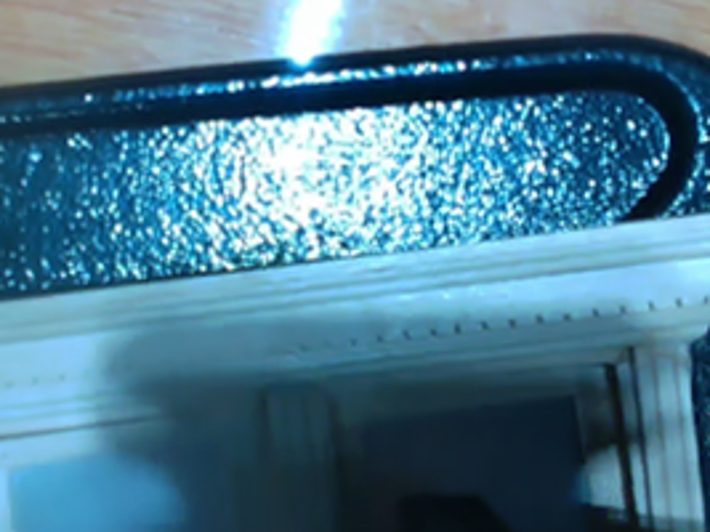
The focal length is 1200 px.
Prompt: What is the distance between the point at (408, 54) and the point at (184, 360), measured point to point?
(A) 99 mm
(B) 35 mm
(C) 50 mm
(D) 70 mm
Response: (D)

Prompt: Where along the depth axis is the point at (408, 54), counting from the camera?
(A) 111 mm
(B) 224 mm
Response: (B)

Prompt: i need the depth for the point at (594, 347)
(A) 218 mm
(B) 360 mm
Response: (A)

